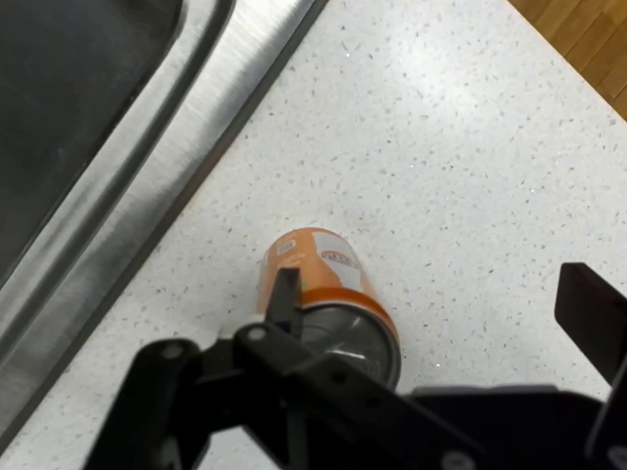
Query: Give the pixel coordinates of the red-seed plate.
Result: no red-seed plate in this image
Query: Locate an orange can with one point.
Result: <336, 257>
